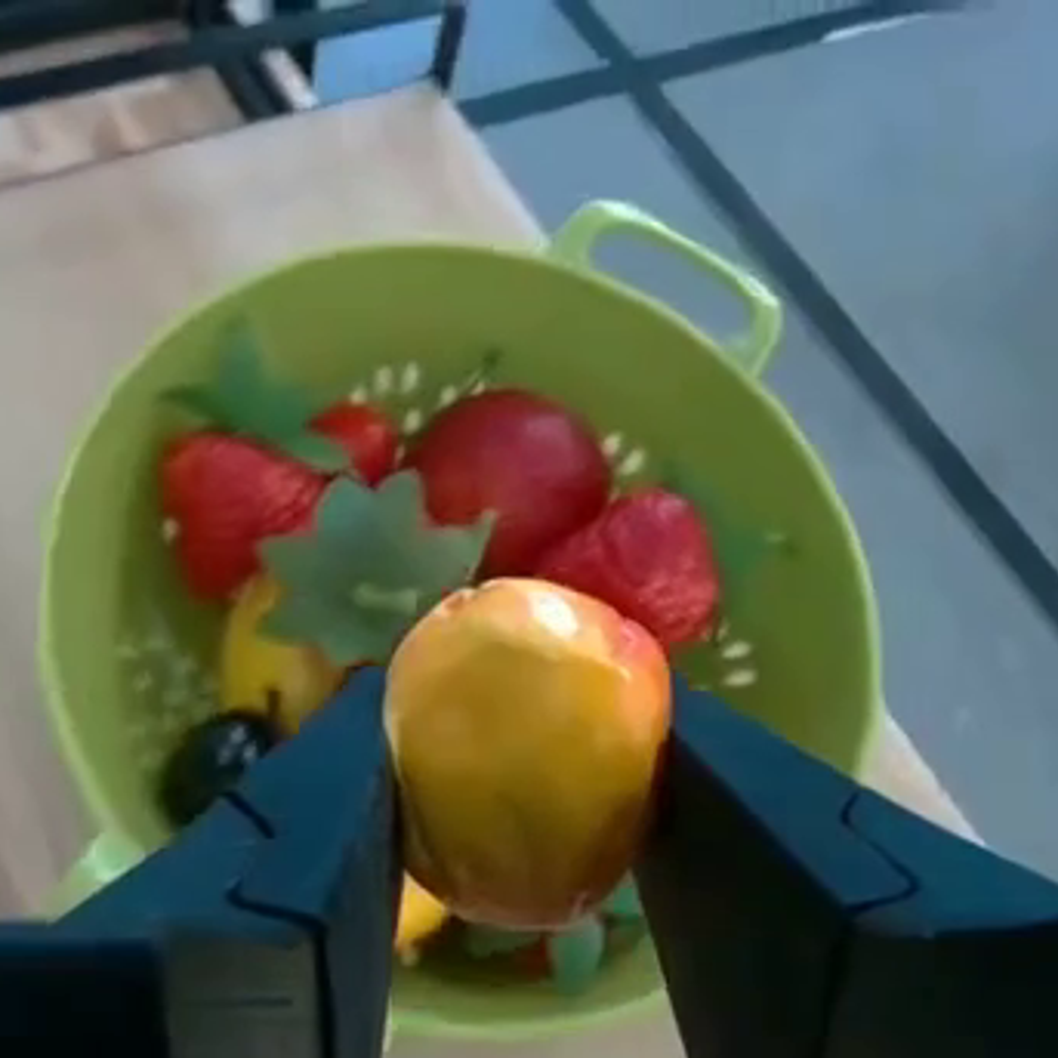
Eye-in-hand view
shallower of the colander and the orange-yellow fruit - the orange-yellow fruit
